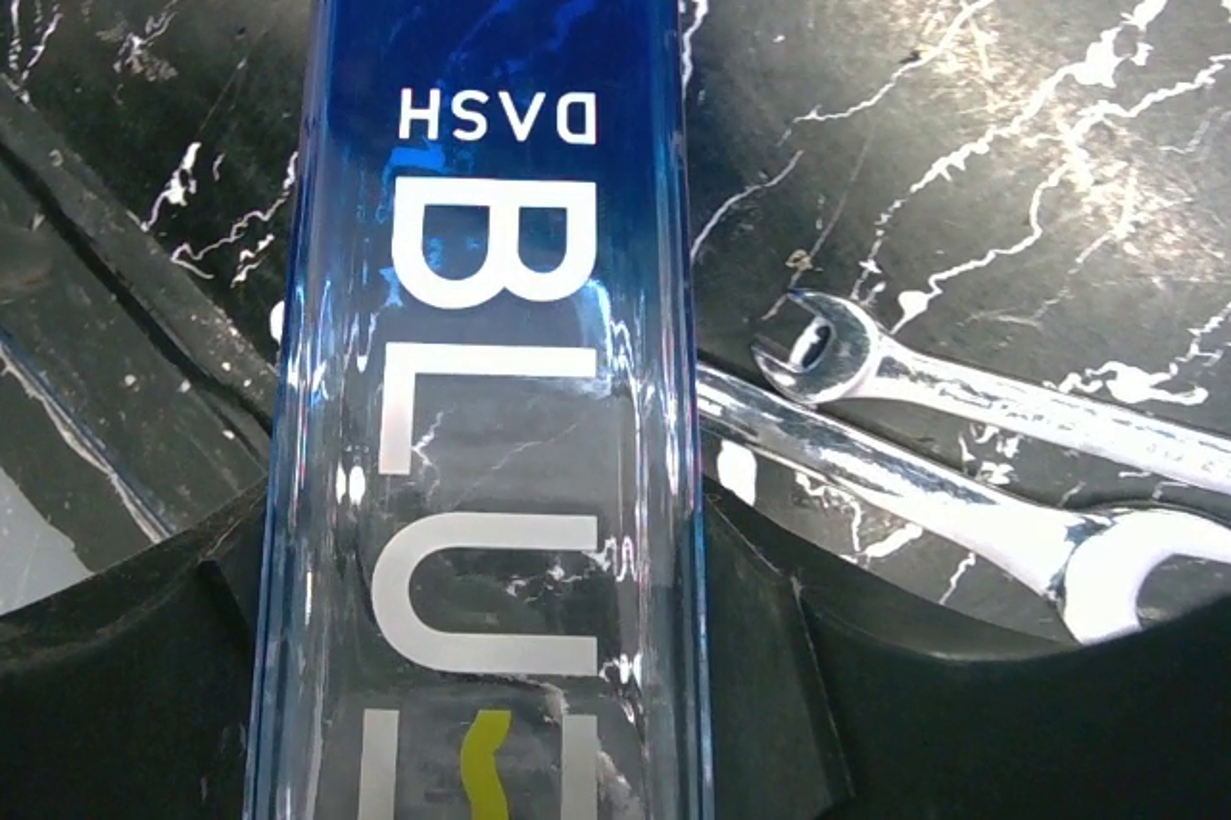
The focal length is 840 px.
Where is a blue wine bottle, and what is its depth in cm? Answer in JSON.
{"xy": [479, 667], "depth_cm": 10.5}
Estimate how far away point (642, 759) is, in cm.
10.3
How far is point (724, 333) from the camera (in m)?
0.250
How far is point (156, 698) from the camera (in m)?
0.078
